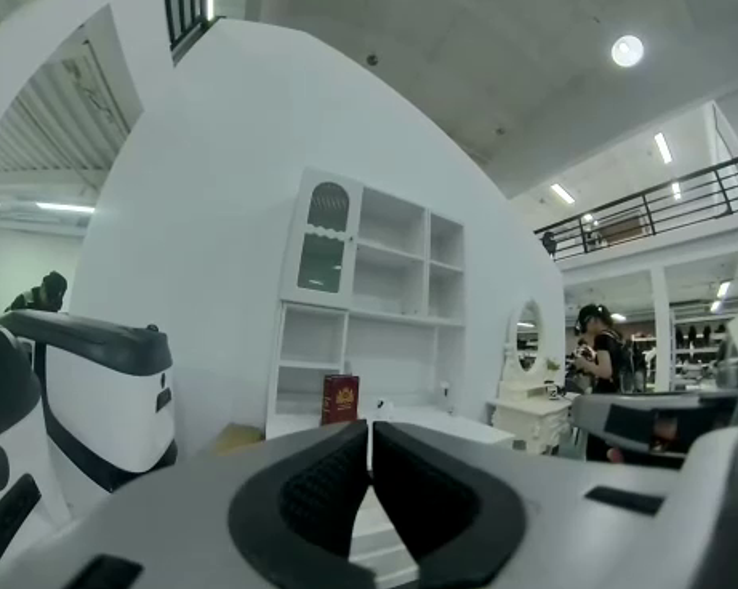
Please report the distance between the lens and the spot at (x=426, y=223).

About 132.0 cm

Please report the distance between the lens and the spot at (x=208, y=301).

About 106.3 cm

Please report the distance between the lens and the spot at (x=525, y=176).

About 474.6 cm

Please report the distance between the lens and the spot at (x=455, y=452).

About 7.2 cm

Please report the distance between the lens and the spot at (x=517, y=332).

About 190.3 cm

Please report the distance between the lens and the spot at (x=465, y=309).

About 133.2 cm

